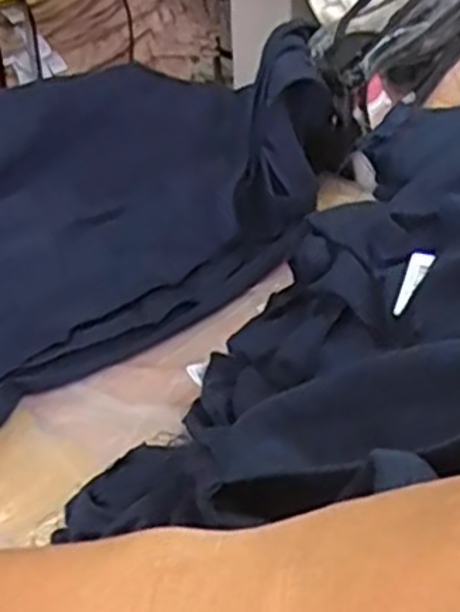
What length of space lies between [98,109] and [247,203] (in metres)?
0.252

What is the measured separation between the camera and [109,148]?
0.794 metres

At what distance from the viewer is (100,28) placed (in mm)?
1536

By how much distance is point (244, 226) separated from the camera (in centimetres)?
68.3

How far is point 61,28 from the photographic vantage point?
1455 millimetres

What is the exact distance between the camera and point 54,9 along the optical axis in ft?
4.687

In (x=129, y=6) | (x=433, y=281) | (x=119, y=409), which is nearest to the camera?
(x=433, y=281)

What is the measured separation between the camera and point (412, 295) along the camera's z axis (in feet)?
1.318

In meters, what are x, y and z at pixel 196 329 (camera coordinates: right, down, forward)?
(-0.024, 0.016, 0.621)

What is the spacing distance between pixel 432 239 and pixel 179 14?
135.2 centimetres

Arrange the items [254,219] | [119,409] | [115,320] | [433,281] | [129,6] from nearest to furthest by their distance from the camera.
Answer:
1. [433,281]
2. [119,409]
3. [115,320]
4. [254,219]
5. [129,6]

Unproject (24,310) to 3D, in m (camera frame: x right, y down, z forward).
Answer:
(-0.147, 0.003, 0.619)

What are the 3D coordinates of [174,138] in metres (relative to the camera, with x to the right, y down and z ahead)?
(-0.052, -0.156, 0.800)

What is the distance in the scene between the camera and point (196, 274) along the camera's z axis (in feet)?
2.157

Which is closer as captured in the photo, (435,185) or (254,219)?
(435,185)

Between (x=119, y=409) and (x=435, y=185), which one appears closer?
(x=435, y=185)

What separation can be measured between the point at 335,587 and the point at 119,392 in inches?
16.88

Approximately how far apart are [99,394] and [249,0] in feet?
3.146

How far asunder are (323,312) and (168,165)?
35.7 cm

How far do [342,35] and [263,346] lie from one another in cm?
32.4

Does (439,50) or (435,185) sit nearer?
(435,185)

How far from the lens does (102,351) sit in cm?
59.3

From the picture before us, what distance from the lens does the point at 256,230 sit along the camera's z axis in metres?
0.676
